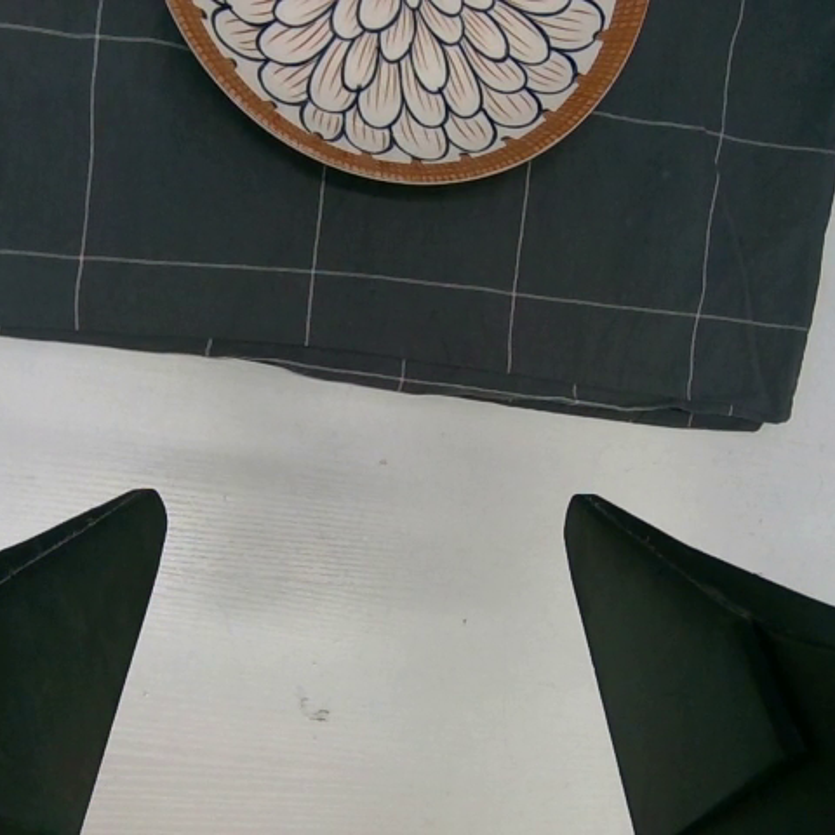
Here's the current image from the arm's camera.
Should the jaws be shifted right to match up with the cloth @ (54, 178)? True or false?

false

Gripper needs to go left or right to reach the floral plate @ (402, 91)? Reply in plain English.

I'd say right.

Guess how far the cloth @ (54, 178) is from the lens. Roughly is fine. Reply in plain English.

Somewhere near 0.28 m.

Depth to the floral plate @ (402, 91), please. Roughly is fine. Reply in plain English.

0.29 m or so.

